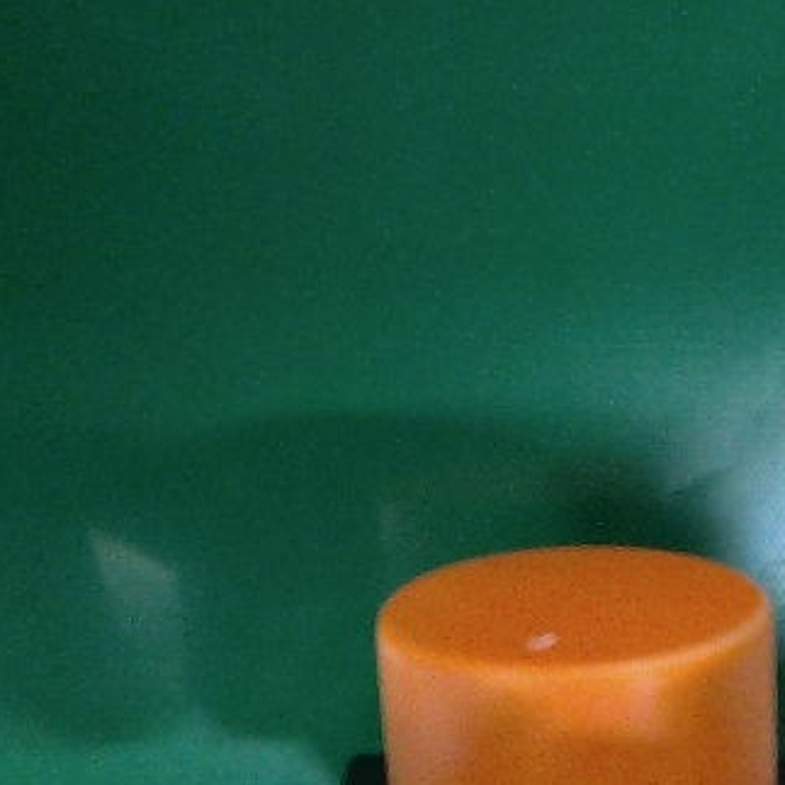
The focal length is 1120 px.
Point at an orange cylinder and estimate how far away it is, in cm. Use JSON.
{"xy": [577, 696], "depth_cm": 11.4}
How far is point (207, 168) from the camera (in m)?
0.152
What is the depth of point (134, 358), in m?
0.155
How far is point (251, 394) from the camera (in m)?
0.157
